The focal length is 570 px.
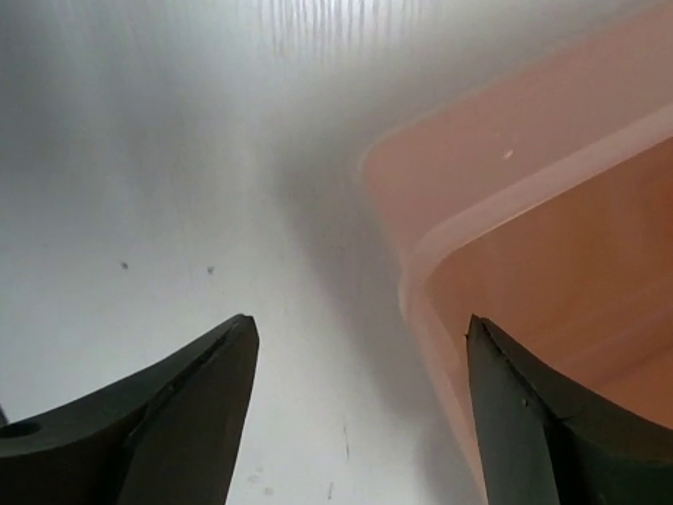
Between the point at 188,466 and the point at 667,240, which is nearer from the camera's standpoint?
the point at 188,466

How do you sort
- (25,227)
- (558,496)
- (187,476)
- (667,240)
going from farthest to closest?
(667,240)
(25,227)
(187,476)
(558,496)

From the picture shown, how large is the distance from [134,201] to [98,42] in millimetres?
60

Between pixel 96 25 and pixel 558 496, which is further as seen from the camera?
pixel 96 25

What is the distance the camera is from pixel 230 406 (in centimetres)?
12.8

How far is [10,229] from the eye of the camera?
0.226 metres

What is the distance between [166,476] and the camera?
91 millimetres

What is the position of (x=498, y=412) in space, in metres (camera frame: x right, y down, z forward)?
(0.032, 0.031, 0.108)

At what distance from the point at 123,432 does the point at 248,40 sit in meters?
0.168

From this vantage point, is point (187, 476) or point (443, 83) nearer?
point (187, 476)

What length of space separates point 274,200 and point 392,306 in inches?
3.41

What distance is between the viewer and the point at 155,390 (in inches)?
3.67

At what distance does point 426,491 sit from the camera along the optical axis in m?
0.379

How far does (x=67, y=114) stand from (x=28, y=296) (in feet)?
0.262

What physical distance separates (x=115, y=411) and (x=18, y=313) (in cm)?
18.8

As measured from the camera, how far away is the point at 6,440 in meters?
0.071

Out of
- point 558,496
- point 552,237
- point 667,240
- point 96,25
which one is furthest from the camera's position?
point 667,240

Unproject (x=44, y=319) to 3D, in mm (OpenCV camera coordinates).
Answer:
(-122, 28, 249)

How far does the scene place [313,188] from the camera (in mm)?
248

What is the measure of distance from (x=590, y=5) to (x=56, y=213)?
0.233 m

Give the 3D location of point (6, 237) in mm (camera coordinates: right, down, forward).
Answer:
(-125, -5, 228)

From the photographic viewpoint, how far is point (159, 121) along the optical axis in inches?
8.63

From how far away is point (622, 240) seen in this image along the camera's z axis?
0.295 meters
